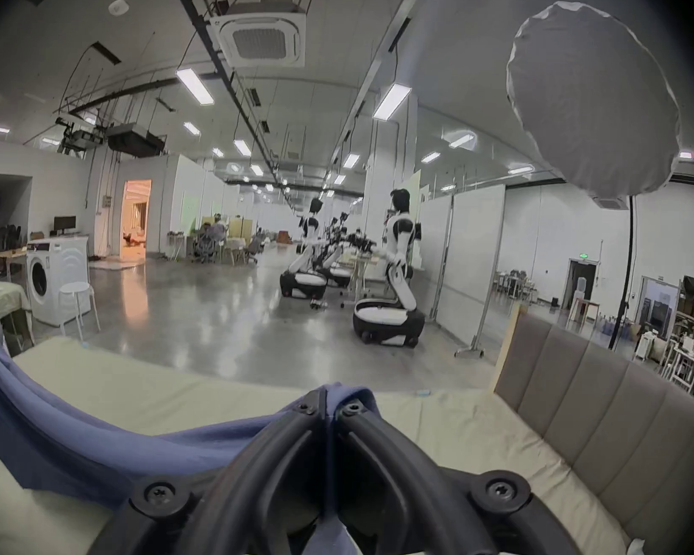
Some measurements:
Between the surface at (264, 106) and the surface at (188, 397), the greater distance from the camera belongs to the surface at (264, 106).
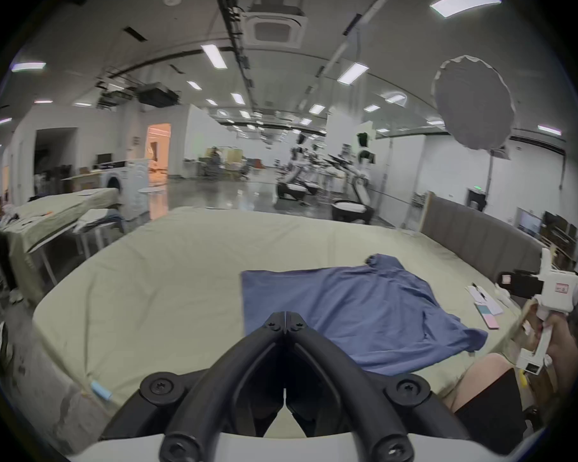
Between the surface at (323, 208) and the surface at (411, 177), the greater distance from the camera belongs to the surface at (323, 208).
